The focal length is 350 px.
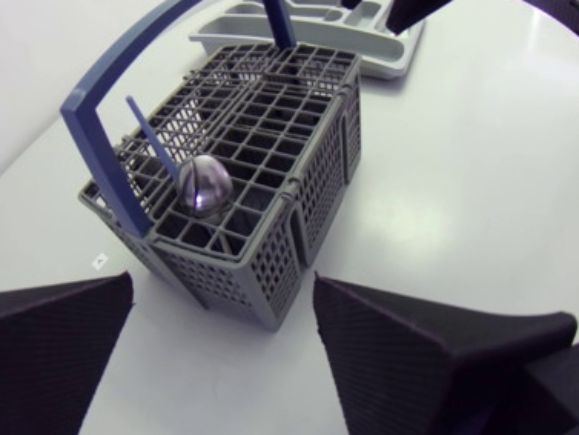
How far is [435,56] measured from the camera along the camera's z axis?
0.47m

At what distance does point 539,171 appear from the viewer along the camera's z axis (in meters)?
0.32

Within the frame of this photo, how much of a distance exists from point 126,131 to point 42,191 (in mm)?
161

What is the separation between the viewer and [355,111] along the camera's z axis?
11.81 inches

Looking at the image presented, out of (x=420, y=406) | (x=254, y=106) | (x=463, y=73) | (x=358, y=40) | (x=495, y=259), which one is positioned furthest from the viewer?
(x=358, y=40)

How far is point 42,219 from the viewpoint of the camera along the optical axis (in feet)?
1.26

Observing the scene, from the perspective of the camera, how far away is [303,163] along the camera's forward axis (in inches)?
7.95

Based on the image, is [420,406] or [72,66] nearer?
[420,406]

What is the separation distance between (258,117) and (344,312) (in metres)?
0.18

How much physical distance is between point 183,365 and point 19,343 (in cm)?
23.5

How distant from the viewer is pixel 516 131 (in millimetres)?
356

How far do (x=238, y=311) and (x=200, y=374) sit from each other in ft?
0.21

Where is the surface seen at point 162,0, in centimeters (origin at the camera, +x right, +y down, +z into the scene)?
(-28.8, -51.4, 66.9)

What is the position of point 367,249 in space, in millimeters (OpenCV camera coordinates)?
(69, 29, 301)

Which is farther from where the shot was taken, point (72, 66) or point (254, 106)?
point (72, 66)

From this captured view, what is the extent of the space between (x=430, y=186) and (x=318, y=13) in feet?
1.47

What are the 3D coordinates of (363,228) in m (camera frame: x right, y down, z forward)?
(0.068, 0.010, 0.314)

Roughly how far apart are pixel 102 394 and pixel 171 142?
225 millimetres

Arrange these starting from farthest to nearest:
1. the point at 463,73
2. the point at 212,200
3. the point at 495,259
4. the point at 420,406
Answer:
the point at 463,73, the point at 495,259, the point at 212,200, the point at 420,406

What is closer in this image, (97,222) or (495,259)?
(495,259)

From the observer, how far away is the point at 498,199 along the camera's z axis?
308mm

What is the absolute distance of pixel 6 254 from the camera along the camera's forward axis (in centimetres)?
35.5

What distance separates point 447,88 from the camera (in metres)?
0.42
